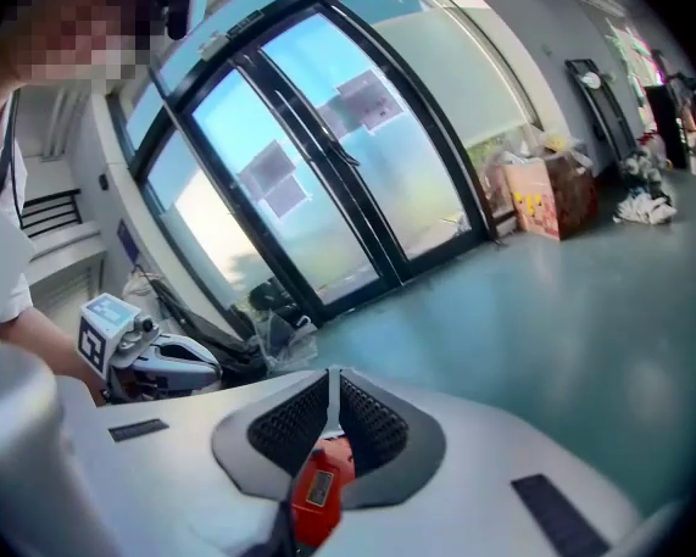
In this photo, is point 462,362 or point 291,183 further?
point 291,183

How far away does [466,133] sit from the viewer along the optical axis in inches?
41.51

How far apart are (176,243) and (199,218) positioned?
0.460m

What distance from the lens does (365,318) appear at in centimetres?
139.9

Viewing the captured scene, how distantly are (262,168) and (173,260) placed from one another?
4.205 feet

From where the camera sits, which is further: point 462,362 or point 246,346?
point 246,346

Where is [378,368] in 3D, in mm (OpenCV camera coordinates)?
(169, 489, 940)

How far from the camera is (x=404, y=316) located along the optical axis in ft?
3.877

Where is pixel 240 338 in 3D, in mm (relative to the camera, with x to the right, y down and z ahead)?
(-1141, 648, 1738)

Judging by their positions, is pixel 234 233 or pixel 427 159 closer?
pixel 427 159

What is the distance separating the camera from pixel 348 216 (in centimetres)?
132.5

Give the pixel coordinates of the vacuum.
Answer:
[316,493]

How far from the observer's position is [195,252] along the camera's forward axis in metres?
1.500

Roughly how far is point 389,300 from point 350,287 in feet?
1.177

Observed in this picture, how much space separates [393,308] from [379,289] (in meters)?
0.269

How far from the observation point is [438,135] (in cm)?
105.8

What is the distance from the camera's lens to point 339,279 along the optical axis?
5.128ft

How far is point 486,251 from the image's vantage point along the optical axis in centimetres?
121.4
